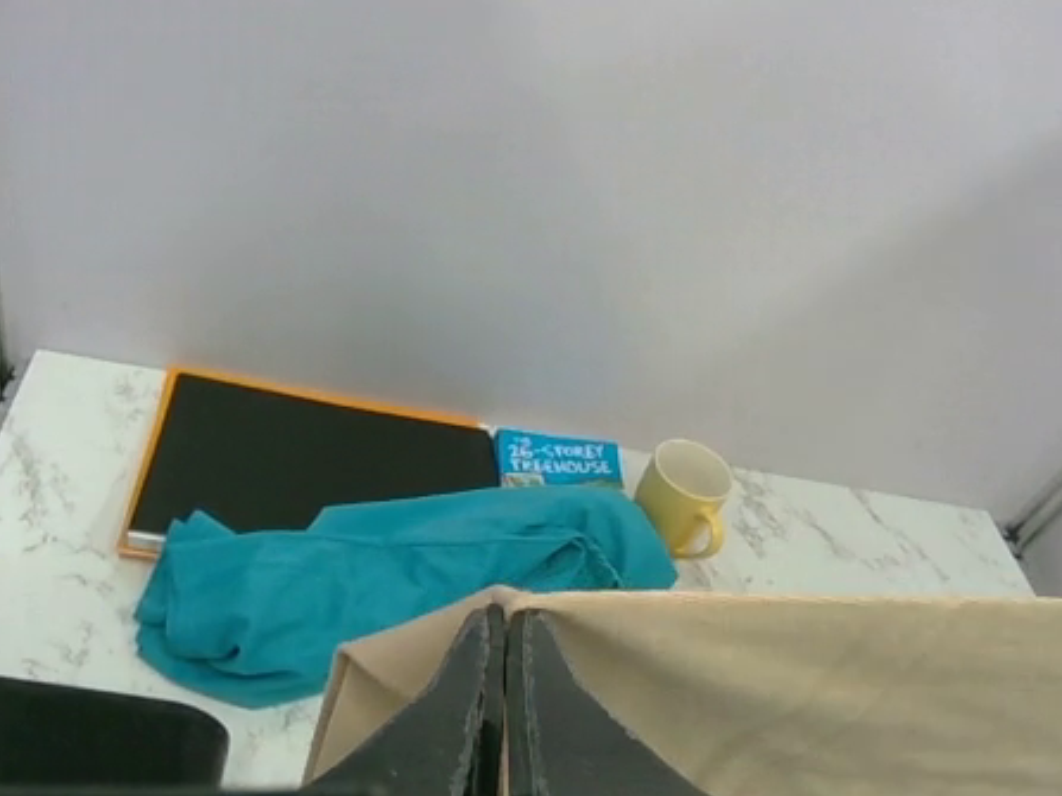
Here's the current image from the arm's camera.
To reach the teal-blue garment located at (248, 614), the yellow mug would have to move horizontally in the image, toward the left.
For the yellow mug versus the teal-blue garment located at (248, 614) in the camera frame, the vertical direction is up.
